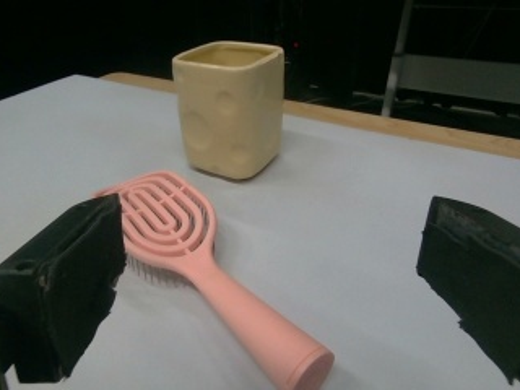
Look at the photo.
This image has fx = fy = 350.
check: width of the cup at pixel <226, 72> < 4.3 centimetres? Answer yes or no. No.
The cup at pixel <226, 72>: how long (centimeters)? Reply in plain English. About 13.8 centimetres, I think.
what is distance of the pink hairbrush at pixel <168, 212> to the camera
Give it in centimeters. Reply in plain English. Somewhere near 26.2 centimetres.
